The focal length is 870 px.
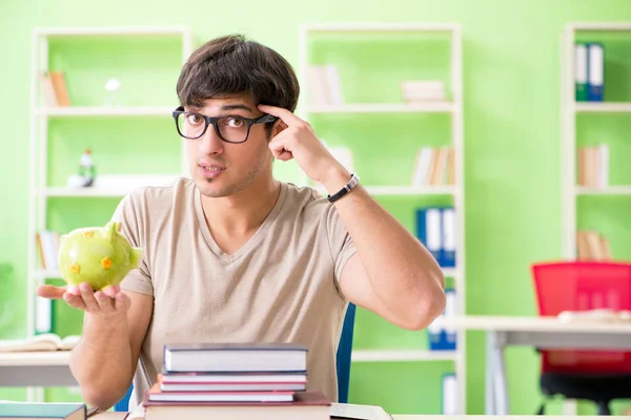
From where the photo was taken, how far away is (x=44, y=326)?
4.55 metres

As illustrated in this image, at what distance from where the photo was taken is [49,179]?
4.75 m

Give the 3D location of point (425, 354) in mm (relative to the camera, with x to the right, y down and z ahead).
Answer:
(574, 755, 4520)

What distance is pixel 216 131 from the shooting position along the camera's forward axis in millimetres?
1639

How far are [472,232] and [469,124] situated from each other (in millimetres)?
604

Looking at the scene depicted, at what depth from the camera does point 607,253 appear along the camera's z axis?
464cm

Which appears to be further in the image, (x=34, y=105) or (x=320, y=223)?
(x=34, y=105)

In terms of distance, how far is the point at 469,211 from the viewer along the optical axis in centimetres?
482

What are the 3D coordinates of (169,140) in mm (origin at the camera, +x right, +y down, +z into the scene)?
(-798, -383, 4746)

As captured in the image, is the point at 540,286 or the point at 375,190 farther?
the point at 375,190

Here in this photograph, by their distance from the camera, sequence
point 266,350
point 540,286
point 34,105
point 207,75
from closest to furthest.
point 266,350
point 207,75
point 540,286
point 34,105

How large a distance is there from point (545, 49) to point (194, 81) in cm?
355

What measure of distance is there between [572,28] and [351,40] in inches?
46.5

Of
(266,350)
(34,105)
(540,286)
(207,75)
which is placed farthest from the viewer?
(34,105)

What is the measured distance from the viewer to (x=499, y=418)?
1.42m

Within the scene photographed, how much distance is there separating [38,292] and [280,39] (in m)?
3.61

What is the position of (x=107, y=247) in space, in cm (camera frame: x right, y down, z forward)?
(-33, 6, 136)

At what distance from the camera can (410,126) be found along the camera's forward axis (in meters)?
4.79

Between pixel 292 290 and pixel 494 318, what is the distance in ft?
7.00

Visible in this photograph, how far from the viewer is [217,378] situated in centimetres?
117

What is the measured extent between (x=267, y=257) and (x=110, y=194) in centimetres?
291

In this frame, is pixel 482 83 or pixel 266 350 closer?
pixel 266 350

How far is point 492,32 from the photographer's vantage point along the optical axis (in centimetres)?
480
